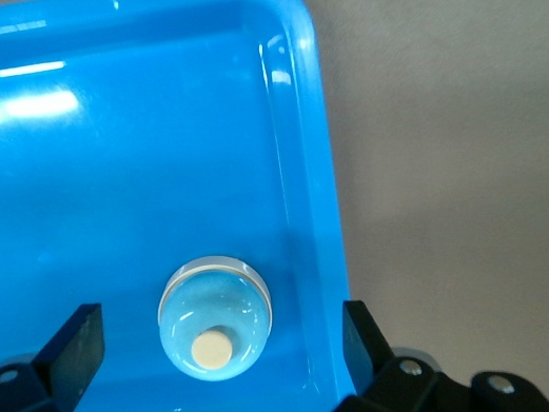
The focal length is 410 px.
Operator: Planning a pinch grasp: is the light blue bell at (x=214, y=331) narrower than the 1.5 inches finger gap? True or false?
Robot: False.
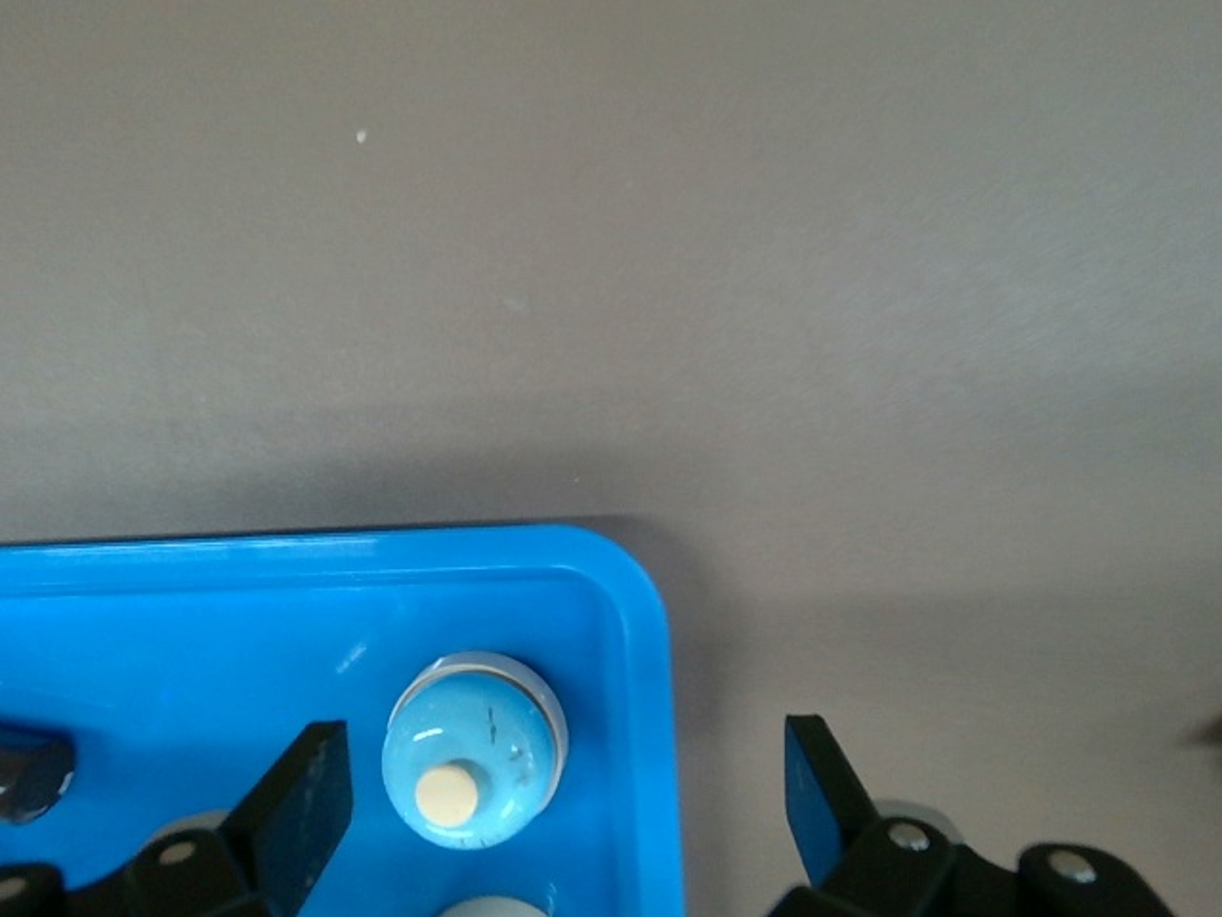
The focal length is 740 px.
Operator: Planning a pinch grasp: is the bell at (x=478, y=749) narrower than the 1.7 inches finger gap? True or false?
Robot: False.
